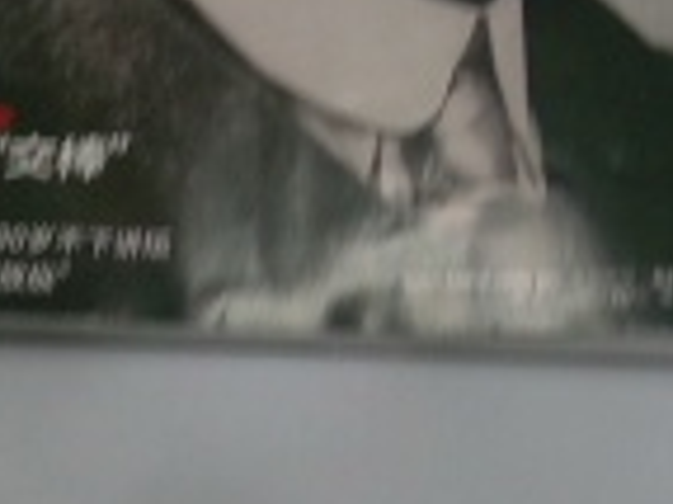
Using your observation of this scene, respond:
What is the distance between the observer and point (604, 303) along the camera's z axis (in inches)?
6.54

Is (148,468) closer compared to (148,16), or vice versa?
(148,468)

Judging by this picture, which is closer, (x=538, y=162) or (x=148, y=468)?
(x=148, y=468)

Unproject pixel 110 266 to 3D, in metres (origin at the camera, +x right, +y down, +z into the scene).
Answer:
(-0.036, 0.002, 0.162)

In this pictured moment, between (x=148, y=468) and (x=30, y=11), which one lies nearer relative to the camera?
(x=148, y=468)

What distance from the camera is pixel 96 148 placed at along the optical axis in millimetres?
173

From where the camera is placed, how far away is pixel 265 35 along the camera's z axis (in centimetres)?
18.8

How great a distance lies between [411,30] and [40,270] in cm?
8.0

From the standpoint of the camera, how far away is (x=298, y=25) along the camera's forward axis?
0.190 meters

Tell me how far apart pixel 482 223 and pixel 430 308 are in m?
0.018

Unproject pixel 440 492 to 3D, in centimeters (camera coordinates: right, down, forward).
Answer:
(1.5, 3.5, 15.0)

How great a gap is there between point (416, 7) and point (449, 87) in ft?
0.061

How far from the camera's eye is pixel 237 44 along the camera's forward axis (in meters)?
0.187

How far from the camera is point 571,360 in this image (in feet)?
0.534

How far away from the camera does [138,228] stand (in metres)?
0.165

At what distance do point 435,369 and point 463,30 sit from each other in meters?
0.067

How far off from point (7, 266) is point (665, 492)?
10.6 cm

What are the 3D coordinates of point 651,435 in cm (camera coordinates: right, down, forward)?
(4.7, 2.8, 15.7)

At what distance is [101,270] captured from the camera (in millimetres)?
161

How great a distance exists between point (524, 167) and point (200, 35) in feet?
0.202

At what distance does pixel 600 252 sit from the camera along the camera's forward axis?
0.561 ft
